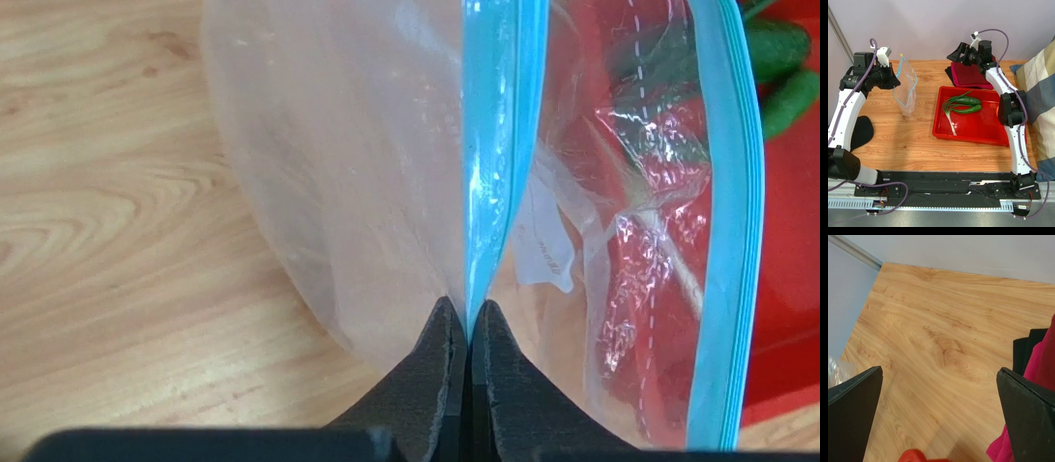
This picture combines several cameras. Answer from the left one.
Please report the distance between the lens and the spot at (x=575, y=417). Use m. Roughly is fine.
Roughly 0.07 m
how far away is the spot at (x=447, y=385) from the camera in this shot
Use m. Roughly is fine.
Roughly 0.09 m
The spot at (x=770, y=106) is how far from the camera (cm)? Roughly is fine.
Roughly 45 cm
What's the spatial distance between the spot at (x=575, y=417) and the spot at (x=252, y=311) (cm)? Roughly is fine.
Roughly 34 cm
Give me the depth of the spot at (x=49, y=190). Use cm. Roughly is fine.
Roughly 37 cm
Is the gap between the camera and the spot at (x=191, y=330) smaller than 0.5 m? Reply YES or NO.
YES
